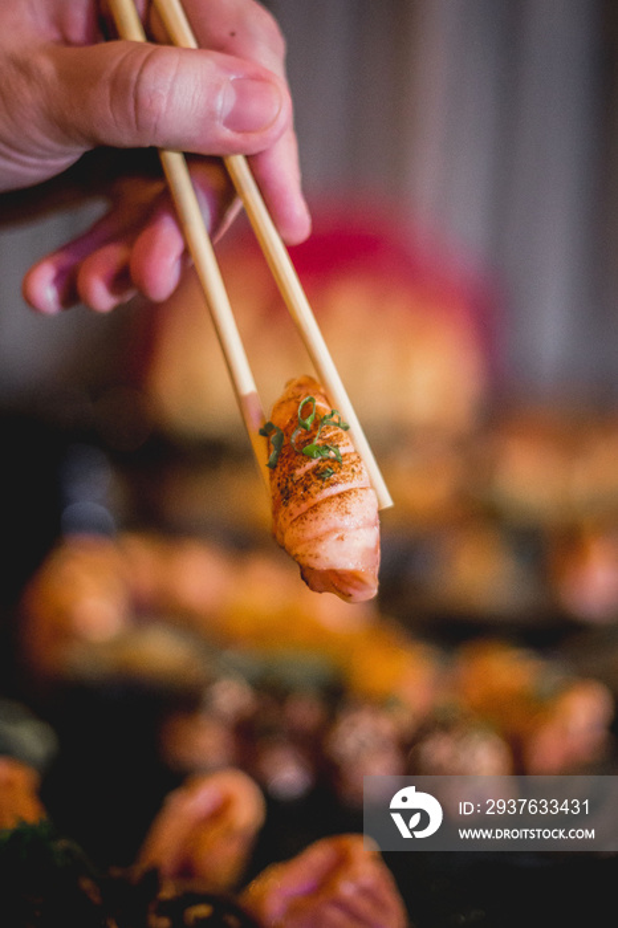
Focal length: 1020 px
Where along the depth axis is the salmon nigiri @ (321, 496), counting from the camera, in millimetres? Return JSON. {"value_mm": 260}
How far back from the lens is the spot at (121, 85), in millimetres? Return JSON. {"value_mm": 288}
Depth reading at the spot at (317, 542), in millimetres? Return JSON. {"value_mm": 259}
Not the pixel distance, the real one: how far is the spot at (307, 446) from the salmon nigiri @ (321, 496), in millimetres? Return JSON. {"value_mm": 15}
